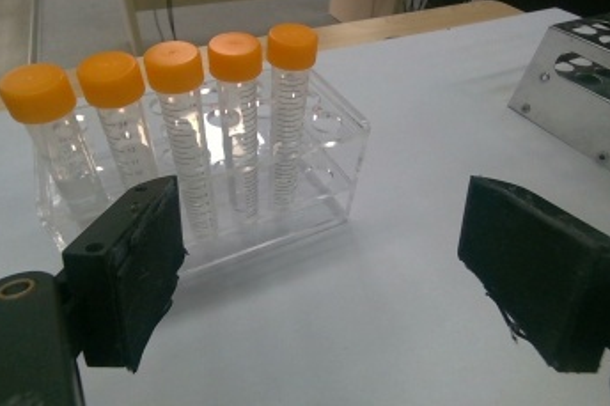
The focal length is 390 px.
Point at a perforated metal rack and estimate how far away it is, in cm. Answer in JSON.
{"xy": [586, 94], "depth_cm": 28.8}
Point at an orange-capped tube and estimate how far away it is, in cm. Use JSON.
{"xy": [110, 78], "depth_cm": 12.8}
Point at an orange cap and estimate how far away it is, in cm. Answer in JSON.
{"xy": [34, 89], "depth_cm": 12.0}
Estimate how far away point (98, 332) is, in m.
0.067
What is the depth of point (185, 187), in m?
0.178
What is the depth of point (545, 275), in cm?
7.2
